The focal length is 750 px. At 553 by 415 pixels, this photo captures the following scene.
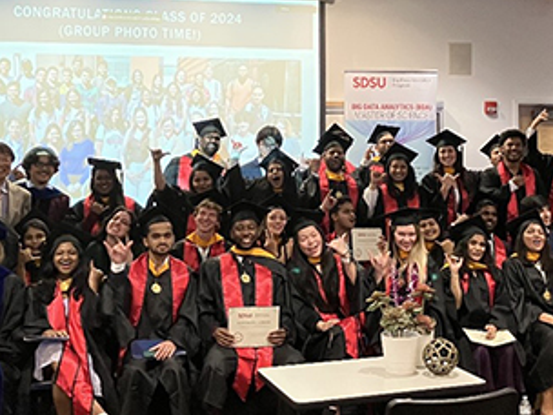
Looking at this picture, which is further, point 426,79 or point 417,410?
point 426,79

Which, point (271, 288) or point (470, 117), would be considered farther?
point (470, 117)

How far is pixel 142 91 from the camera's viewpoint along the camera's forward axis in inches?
287

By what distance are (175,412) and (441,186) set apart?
2859 millimetres

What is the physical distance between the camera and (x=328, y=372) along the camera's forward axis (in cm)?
297

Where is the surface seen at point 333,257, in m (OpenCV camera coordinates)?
(0.35, 0.30, 4.54)

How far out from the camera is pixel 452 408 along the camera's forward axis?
2.03m

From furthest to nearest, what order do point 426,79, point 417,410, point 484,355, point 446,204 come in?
point 426,79
point 446,204
point 484,355
point 417,410

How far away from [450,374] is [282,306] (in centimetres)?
157

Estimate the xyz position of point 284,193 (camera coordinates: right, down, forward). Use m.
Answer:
(0.06, -0.10, 5.62)

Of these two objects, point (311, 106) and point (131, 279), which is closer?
point (131, 279)

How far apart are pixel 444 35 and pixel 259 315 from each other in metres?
4.82

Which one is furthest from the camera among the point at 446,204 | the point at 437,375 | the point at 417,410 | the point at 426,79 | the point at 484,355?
the point at 426,79

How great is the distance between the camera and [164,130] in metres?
7.28

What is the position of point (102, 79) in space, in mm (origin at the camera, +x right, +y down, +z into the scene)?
(-1621, -1201, 7226)

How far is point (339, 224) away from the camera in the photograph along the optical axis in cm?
531

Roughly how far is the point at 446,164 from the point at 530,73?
8.94 ft

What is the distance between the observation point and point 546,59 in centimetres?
796

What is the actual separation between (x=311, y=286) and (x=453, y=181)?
1941mm

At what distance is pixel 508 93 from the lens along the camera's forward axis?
26.0 feet

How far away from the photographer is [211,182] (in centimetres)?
535

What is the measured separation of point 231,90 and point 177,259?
316 cm

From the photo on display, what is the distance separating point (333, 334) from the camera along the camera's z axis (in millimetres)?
4240
